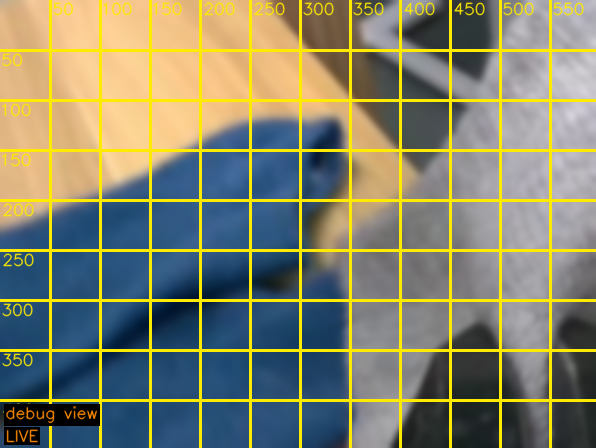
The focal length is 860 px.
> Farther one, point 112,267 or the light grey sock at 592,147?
point 112,267
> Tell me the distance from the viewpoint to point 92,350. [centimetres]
29.4
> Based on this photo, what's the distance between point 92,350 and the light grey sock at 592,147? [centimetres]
23.1
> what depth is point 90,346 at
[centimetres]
29.4
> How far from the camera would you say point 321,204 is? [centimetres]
32.5
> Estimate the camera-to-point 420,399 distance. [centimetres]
7.9
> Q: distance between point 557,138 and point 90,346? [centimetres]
22.9
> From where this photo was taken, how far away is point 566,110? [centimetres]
9.4
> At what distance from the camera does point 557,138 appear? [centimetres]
9.3
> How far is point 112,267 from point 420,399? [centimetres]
25.6
